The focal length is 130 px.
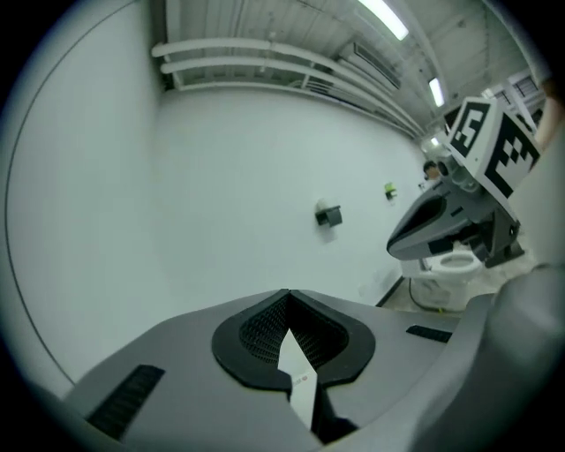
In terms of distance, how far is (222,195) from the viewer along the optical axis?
0.772 meters

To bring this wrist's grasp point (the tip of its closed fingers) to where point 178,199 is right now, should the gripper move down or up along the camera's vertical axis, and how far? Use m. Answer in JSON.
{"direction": "up", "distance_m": 0.207}

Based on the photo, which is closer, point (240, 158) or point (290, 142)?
point (240, 158)

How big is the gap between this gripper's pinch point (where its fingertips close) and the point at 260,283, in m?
0.748

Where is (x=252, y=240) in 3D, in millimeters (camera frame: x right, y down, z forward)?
(-201, 98, 800)

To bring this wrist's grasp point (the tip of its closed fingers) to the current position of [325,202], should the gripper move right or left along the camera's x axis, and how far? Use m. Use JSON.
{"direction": "right", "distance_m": 0.281}

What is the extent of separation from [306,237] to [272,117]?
1084 millimetres

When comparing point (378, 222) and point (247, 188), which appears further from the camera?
point (378, 222)

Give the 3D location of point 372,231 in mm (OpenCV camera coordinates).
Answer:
(877, 72, 1220)

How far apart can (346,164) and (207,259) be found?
1.464 metres

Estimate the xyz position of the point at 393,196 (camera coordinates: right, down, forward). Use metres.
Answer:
(1.457, -0.384, 1.507)

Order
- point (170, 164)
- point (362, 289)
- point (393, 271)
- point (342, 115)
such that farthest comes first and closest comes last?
1. point (342, 115)
2. point (393, 271)
3. point (362, 289)
4. point (170, 164)

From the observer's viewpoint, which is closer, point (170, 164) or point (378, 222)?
point (170, 164)

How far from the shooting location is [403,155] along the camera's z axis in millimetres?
2043

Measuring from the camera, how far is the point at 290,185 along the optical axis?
0.959 m

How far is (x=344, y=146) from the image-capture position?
1.293 m

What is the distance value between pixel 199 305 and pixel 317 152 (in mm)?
1455

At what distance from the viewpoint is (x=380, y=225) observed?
1295 mm

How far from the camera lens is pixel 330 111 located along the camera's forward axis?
4.465 feet

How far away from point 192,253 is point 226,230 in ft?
0.771

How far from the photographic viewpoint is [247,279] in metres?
0.748

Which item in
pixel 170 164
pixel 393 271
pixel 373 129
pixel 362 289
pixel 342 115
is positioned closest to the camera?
pixel 170 164

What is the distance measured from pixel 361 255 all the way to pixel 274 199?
922 mm

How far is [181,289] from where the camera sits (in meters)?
0.595

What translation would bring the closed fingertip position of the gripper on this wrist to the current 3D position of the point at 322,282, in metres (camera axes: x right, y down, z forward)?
(0.265, 0.373, 0.817)

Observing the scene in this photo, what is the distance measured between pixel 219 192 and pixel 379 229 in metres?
1.534

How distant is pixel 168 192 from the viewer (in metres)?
0.647
